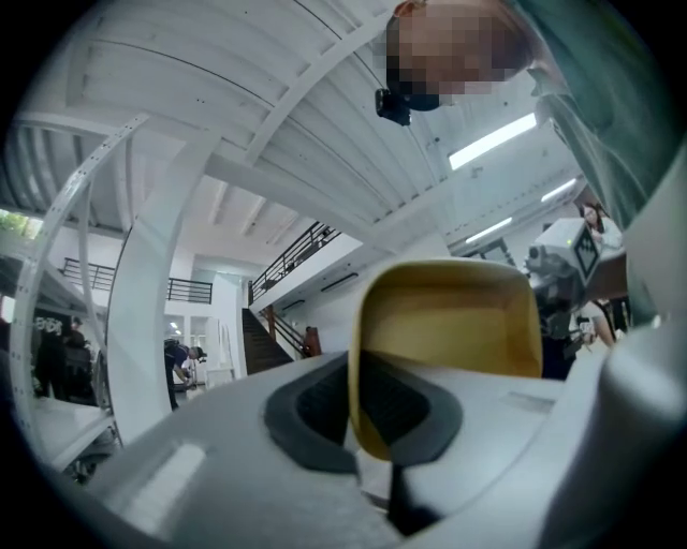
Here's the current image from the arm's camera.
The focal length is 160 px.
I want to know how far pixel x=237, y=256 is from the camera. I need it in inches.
217 inches from the camera.
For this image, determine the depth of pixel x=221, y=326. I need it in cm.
Somewhere near 272 centimetres.
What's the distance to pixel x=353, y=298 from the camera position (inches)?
156 inches from the camera.
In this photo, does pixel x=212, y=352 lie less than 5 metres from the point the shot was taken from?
Yes
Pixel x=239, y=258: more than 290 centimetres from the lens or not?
Yes
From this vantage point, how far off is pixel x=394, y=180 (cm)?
I'd estimate 184 centimetres.
